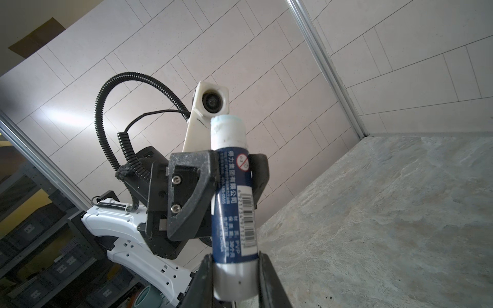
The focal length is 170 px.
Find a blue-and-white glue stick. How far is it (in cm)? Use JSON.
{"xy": [235, 252], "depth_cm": 8.5}
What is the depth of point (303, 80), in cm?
70.2
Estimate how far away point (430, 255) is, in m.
0.30
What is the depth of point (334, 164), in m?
0.69
